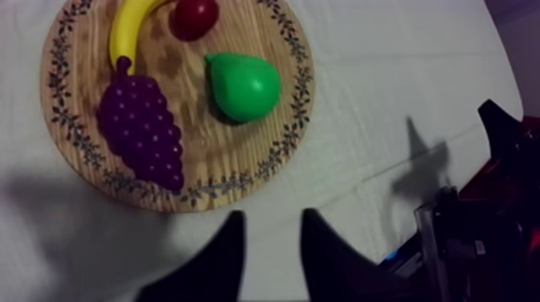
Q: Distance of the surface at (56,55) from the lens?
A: ~0.265 meters
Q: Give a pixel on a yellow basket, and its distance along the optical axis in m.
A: yellow basket not found
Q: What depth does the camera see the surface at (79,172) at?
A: ~0.268 meters
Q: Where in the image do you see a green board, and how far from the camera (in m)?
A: not in the image
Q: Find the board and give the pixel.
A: (205,157)
